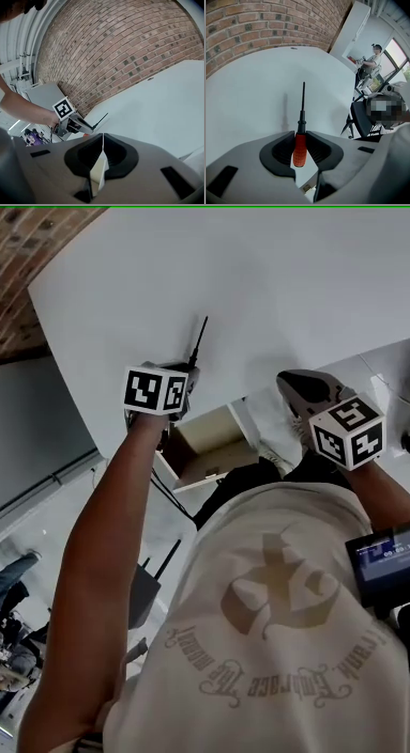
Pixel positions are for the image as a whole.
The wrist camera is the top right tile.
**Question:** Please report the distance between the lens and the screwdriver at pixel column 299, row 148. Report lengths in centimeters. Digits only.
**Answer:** 8.4

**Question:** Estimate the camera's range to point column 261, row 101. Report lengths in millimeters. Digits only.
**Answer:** 136

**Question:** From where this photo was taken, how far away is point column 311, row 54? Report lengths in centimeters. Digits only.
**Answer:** 43.3

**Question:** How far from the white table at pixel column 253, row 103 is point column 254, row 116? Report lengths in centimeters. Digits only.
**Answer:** 3.9

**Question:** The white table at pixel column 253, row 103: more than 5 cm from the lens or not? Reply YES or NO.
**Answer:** YES.

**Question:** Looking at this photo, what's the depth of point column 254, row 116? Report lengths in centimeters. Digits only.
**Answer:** 11.3

